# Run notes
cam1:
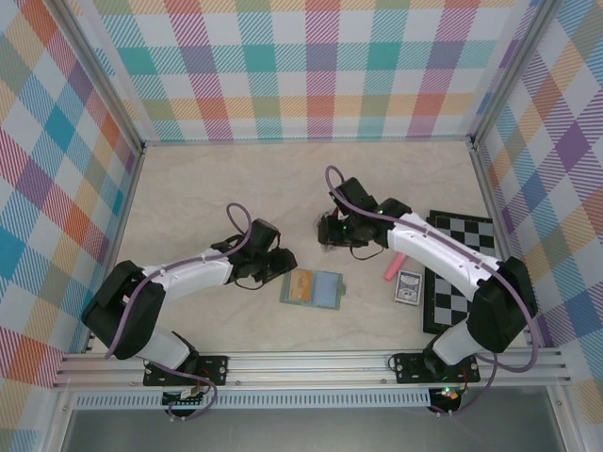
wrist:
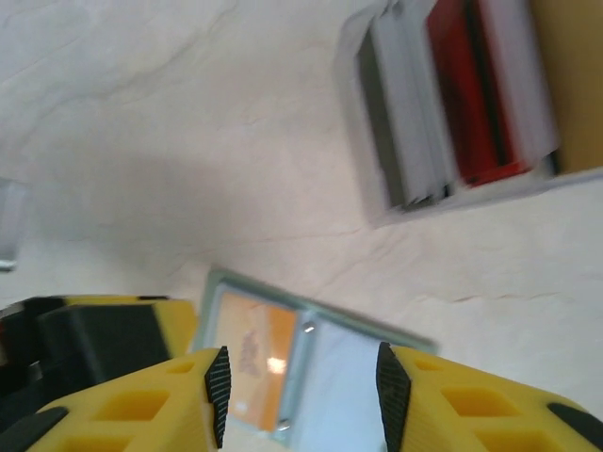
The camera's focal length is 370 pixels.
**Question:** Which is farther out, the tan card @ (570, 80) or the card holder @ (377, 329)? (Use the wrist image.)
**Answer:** the card holder

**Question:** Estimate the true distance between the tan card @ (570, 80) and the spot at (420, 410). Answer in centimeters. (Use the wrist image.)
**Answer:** 14.0 centimetres

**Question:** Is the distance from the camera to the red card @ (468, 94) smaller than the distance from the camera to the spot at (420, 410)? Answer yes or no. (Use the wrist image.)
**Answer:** no

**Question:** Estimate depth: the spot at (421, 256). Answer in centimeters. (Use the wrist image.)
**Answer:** 21.8 centimetres

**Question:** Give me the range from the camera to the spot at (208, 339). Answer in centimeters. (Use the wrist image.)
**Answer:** 26.9 centimetres

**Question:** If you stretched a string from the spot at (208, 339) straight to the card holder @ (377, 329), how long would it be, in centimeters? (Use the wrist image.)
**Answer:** 12.2 centimetres

